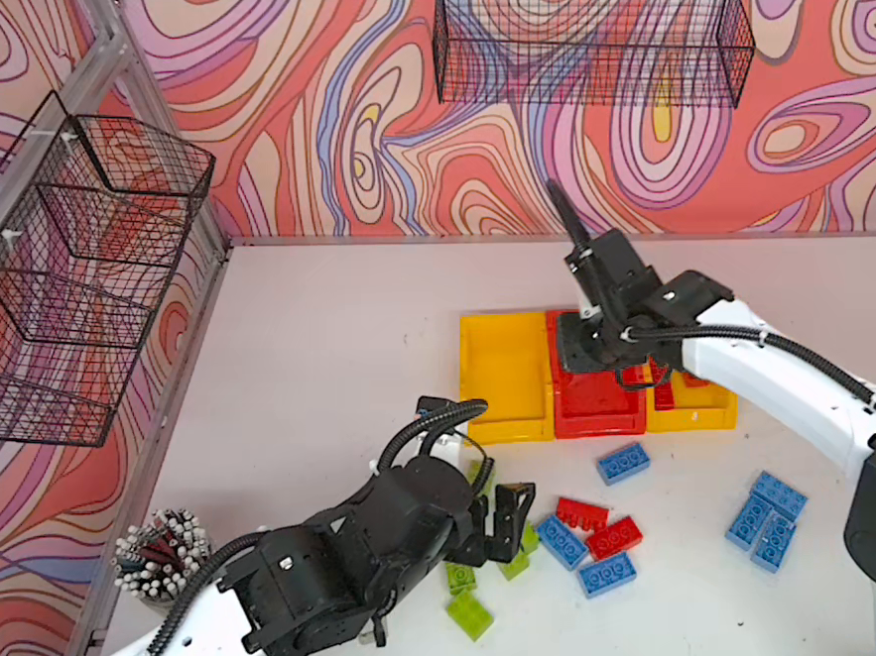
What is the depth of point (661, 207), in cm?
124.7
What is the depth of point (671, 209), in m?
1.253
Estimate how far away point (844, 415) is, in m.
0.530
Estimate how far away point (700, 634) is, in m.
0.832
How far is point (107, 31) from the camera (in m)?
0.956
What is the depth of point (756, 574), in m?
0.879
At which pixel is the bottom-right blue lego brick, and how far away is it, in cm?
(772, 546), 88.3 cm
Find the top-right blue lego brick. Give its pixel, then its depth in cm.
(772, 493), 92.6 cm
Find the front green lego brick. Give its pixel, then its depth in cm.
(475, 619), 82.6 cm
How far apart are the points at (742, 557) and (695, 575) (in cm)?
6.4
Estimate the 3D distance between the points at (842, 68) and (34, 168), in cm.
104.4
